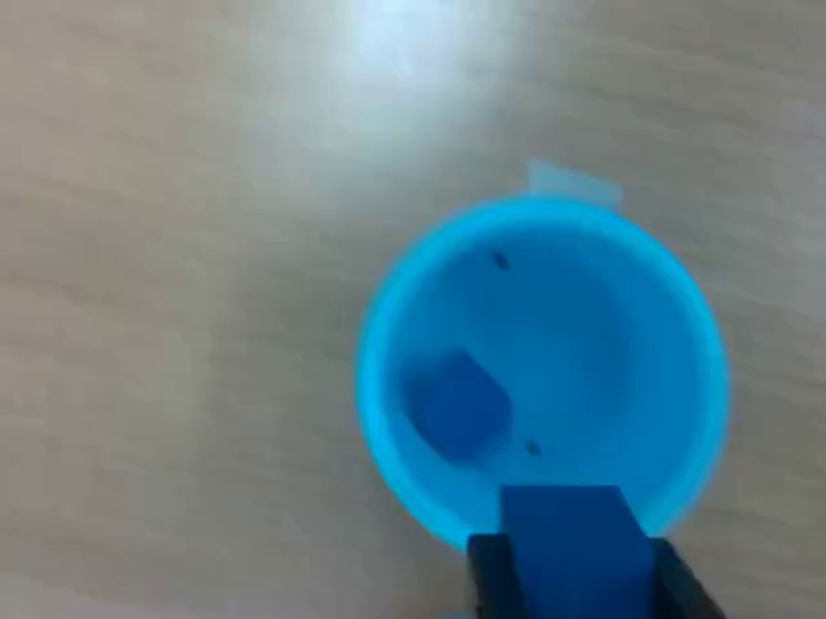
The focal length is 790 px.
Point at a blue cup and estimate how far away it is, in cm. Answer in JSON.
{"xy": [581, 315], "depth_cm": 28.2}
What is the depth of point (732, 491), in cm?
29.0
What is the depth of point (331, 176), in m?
0.288
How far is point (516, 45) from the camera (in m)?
0.281
